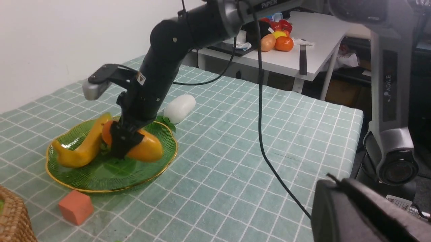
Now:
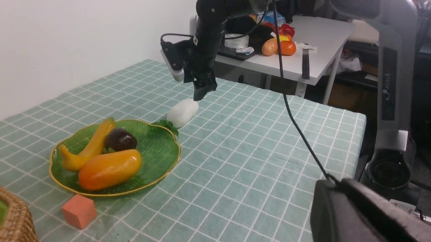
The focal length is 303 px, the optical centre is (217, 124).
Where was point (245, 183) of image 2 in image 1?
[242, 178]
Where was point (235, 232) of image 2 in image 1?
[232, 228]
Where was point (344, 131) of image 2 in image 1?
[341, 127]
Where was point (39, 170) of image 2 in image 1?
[36, 166]
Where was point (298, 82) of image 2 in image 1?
[296, 78]
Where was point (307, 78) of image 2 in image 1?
[305, 73]
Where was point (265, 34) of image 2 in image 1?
[263, 30]
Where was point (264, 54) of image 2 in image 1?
[261, 50]
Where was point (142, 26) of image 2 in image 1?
[139, 21]
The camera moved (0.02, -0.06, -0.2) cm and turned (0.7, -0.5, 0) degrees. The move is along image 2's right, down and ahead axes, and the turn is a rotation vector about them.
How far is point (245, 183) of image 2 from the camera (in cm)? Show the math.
Match in image 1: (242, 178)
Lens distortion: small
Corrected for the turn = (242, 178) rotated by (-0.7, 0.5, 0) degrees = (245, 182)
Shift in y = 182 − 183 = -1 px, too small to triangulate
Depth ≈ 62.7 cm
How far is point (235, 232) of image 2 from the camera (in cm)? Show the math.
Match in image 1: (232, 228)
Lens distortion: small
Corrected for the turn = (232, 228) rotated by (-0.7, 0.5, 0) degrees = (235, 232)
Shift in x = 235 − 235 = 0 px, too small to triangulate
Depth ≈ 52.5 cm
